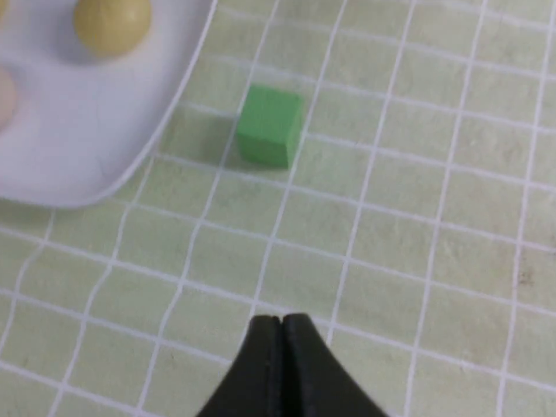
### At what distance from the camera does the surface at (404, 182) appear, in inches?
13.8

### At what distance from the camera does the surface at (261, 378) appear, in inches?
3.4

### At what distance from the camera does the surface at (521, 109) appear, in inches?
14.5

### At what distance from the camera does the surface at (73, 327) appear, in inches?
12.8

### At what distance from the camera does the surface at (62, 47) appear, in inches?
15.4

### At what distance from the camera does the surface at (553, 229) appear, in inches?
13.2

